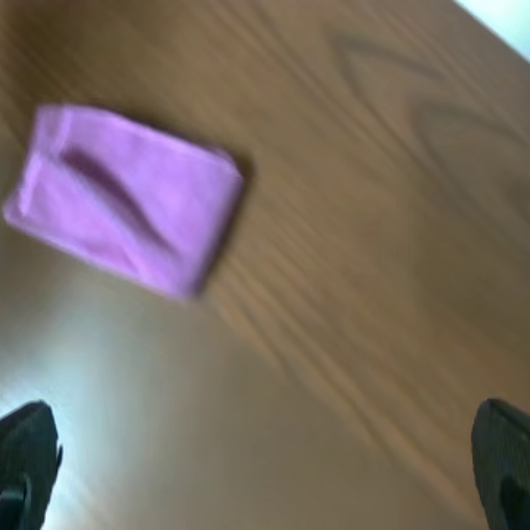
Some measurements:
To fit around the purple cloth seen at (125, 193), the fingers should spread 14.5 cm.
